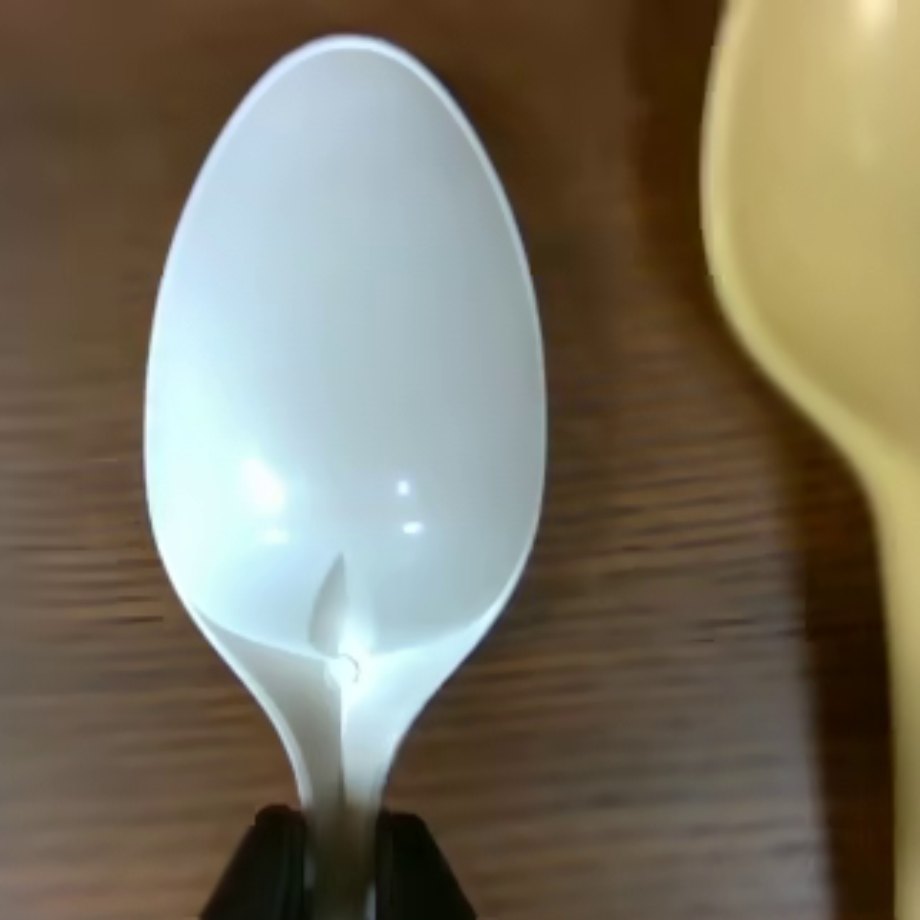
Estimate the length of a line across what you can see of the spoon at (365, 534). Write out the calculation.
True size: about 3.8 cm
Edges: (152, 526), (528, 541)
Size in pixels = sqrt((528 - 152)^2 + (541 - 526)^2) = 376 px
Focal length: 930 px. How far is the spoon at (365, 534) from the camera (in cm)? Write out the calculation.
Depth = focal length * true size / size in pixels = 930 * 3.8 / 376 = 9.4 cm
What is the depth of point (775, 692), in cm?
10.4
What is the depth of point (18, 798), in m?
0.110
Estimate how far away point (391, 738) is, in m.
0.095
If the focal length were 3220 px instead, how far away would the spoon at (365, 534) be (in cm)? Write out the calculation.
Depth = focal length * true size / size in pixels = 3220 * 3.8 / 376 = 32.5 cm
